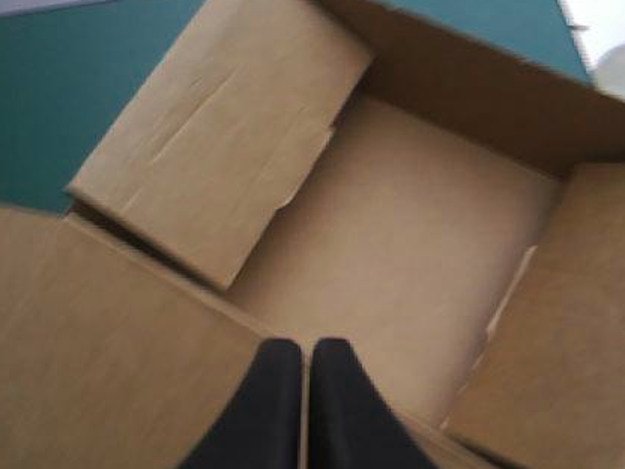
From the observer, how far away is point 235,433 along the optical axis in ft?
0.293

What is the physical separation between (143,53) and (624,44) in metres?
0.361

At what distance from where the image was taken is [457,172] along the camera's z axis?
459mm

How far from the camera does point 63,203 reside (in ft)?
1.621

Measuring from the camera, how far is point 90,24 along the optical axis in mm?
545

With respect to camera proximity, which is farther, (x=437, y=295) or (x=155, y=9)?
(x=155, y=9)

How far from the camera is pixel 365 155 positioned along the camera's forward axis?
467mm

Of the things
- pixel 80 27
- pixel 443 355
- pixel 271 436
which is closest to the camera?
pixel 271 436

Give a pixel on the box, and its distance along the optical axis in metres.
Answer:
(388, 233), 0.448 metres

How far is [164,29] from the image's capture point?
53.7 centimetres

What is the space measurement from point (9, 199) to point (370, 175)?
9.63 inches

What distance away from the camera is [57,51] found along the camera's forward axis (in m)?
0.538

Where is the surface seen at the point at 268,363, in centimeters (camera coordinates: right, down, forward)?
(-0.6, 1.8, 10.8)

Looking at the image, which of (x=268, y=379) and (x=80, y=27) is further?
(x=80, y=27)

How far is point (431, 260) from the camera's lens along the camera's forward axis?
440mm

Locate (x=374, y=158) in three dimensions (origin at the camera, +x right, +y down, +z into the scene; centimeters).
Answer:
(3.9, -4.8, 46.6)

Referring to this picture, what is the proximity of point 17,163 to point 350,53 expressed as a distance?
0.249m

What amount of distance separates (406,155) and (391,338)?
4.60 inches
